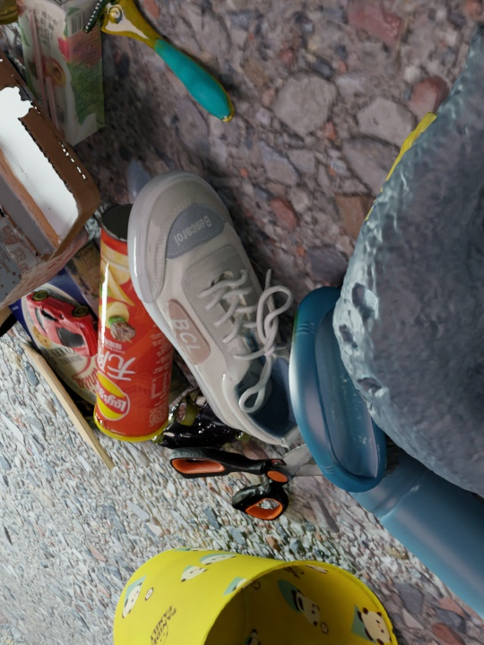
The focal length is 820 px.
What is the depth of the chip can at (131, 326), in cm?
71.0
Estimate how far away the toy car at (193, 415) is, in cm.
79.5
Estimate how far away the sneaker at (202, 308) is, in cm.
62.1
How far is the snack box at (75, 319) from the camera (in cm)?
87.4
